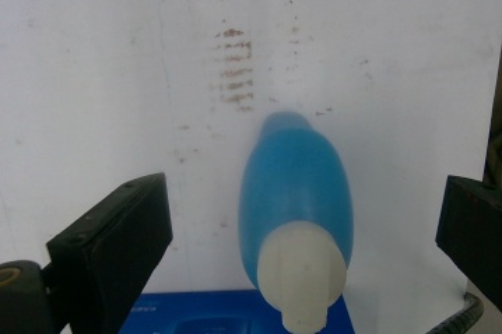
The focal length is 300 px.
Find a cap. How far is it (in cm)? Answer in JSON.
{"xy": [299, 267], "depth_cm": 10.1}
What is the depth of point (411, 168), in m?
0.286
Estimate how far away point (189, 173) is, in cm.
28.1
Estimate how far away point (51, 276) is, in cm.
6.0
